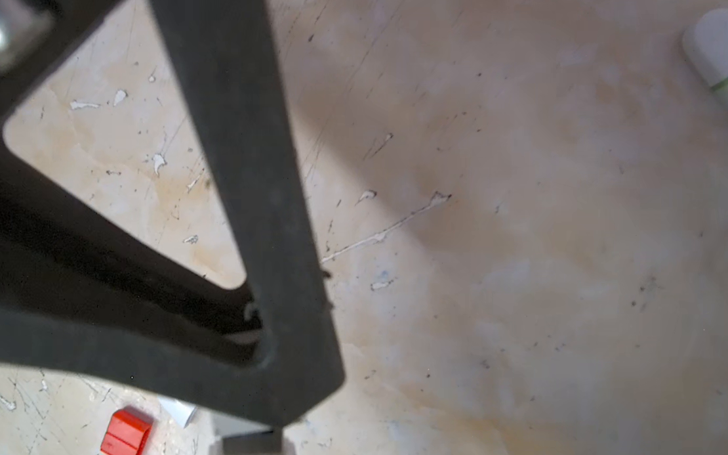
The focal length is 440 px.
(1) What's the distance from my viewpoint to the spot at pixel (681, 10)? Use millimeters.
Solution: About 207 millimeters
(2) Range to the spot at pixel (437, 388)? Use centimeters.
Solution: About 17.7 centimeters
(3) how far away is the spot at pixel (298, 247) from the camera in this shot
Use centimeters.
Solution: About 5.7 centimeters
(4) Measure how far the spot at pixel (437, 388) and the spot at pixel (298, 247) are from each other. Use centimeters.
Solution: About 13.7 centimeters
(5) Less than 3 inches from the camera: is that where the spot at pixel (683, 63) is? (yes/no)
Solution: No
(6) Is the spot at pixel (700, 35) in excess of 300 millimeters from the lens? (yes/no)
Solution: No
